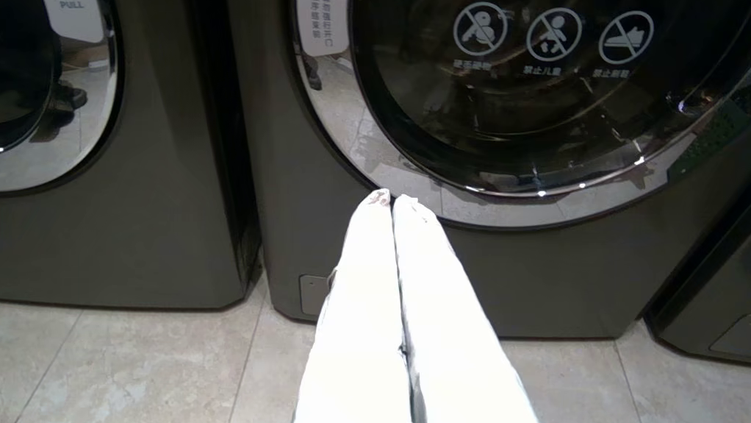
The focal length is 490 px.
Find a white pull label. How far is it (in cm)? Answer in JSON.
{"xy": [315, 18], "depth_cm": 47.9}
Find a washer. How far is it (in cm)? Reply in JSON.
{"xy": [580, 157], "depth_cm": 58.6}
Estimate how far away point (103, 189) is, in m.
0.68
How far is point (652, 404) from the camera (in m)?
0.80
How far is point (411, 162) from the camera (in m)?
0.59
